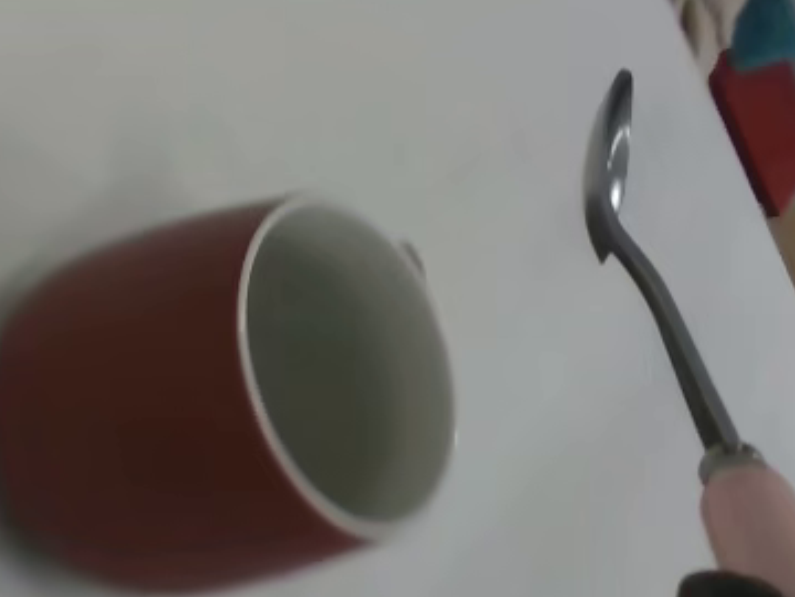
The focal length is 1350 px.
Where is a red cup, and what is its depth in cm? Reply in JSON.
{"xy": [219, 394], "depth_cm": 27.8}
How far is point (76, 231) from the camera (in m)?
0.373
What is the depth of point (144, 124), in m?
0.407
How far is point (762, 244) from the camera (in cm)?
81.9
